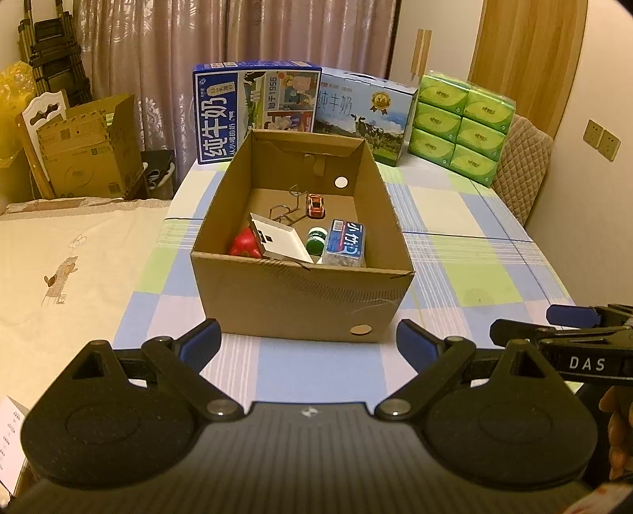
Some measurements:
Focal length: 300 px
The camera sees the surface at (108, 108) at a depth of 0.866 metres.
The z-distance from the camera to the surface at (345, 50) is 1.291 metres.
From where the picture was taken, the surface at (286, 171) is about 0.549 metres away.
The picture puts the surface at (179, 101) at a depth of 1.414 metres.
